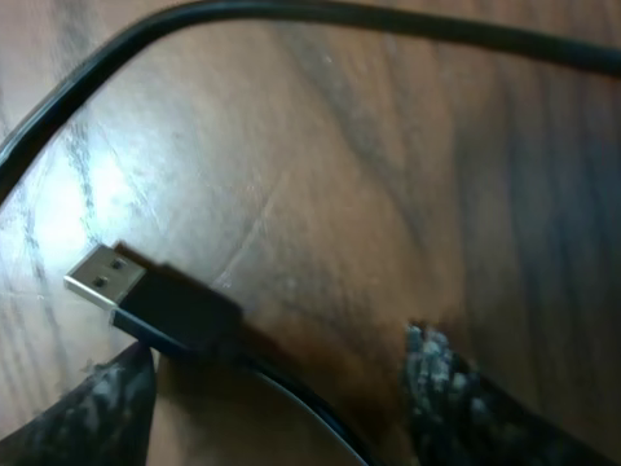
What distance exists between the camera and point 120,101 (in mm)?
92

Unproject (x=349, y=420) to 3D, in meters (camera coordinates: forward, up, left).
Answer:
(0.101, -0.045, -0.009)

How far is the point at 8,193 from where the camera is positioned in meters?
0.093

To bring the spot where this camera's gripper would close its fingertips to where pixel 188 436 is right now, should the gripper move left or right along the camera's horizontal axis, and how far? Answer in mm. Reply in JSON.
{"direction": "left", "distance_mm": 20}

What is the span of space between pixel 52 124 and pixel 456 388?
3.98 inches

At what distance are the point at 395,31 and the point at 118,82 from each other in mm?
63

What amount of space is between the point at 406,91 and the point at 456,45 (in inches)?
0.55

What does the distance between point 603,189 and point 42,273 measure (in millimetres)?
130

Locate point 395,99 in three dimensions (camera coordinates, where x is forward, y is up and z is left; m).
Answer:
(0.094, 0.029, -0.018)

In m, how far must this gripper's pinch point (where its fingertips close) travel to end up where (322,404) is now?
0.015

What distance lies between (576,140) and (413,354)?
5.8cm

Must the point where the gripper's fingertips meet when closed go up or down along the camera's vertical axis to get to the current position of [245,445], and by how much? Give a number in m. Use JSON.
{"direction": "down", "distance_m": 0.018}

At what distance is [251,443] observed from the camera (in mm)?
101

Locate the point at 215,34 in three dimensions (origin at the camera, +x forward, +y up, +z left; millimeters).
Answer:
(91, 44, 21)

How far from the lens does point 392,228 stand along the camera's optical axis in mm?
97

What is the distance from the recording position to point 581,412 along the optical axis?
0.102 m

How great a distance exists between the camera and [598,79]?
9.5 centimetres

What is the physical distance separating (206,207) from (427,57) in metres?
0.059

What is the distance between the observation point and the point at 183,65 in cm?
9.2

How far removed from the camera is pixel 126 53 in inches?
3.59

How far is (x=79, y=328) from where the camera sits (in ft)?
0.319

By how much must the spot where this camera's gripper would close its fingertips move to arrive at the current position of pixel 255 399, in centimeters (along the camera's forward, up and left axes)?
(0.6, -0.6, 0.4)
